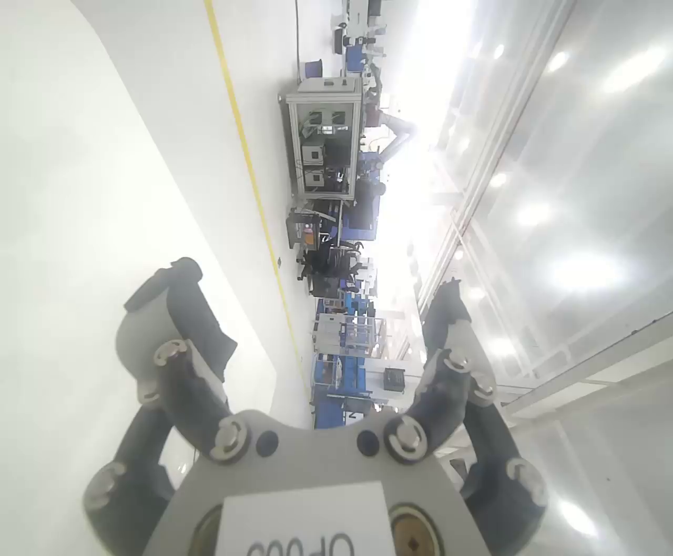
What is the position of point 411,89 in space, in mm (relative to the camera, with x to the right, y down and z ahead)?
(1995, -4251, 5342)

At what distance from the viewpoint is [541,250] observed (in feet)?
13.345

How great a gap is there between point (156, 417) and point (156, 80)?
1.586 metres

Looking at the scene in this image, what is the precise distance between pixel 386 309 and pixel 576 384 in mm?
3849

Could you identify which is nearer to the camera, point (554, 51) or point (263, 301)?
point (263, 301)

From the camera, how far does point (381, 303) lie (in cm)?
675.4

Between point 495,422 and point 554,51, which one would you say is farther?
point 554,51

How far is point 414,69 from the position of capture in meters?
5.084

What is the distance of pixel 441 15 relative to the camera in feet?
14.741

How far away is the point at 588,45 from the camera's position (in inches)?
129.35

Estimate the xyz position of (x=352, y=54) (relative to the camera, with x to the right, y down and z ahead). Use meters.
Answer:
(0.490, -3.777, 4.004)

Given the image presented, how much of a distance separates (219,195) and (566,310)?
5061mm

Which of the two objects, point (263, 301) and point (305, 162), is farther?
point (305, 162)

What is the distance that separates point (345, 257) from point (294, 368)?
7.267 ft

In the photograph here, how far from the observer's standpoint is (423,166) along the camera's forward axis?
6.265 m

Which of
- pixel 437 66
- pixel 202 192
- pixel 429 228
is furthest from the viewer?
pixel 429 228

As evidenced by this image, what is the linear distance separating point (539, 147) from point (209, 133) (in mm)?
5360

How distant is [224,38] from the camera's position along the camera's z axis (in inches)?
62.01

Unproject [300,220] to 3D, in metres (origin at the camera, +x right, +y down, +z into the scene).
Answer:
(-0.309, -0.742, 3.105)

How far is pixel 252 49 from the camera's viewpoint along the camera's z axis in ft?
6.414

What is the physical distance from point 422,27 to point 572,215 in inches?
176.35

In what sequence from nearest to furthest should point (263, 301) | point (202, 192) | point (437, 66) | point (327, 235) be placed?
point (202, 192) < point (263, 301) < point (327, 235) < point (437, 66)

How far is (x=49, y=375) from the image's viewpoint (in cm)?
20.5
